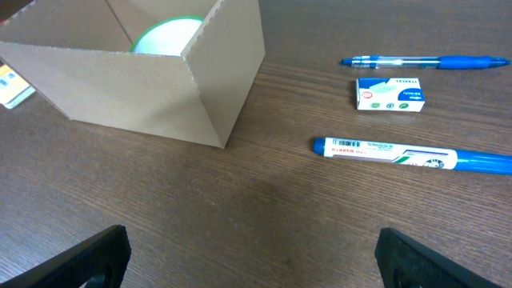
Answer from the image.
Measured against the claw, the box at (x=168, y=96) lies left.
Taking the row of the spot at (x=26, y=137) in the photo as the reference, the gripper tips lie below it.
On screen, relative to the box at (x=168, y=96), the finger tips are lower.
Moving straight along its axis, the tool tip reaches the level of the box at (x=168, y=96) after 0.11 meters.
